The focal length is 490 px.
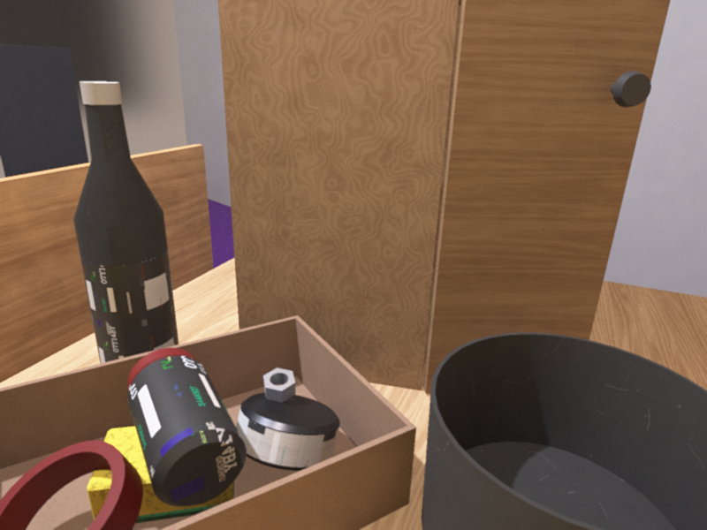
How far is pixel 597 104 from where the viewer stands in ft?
1.359

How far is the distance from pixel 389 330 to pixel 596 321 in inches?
13.85

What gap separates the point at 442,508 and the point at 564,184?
0.293 m

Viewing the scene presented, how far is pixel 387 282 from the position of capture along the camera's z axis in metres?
0.486

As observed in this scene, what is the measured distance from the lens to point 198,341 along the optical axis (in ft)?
1.509

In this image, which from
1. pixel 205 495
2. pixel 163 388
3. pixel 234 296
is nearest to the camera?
pixel 205 495

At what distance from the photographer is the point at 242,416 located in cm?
38.9

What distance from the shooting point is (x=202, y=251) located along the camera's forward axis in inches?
44.12

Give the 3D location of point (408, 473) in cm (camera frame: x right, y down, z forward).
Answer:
(4.2, 15.8, 37.1)

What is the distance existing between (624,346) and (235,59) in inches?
22.33

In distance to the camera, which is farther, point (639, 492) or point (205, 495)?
point (639, 492)

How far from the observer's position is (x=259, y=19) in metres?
0.424

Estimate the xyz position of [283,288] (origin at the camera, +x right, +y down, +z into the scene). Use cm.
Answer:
(-7.4, 2.5, 51.5)

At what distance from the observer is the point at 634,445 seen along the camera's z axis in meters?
0.397

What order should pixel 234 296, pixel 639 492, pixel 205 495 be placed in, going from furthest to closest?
pixel 234 296, pixel 639 492, pixel 205 495

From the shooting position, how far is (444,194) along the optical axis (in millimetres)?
438

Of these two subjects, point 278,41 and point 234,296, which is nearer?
point 278,41

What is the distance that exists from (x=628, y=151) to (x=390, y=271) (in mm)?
238

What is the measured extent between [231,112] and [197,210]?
26.08 inches

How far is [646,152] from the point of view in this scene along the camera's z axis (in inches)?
86.98

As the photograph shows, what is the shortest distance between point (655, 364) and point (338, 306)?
28.2 centimetres

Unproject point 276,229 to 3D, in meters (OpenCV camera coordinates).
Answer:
(-0.078, -0.036, 0.492)

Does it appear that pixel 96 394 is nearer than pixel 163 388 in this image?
No
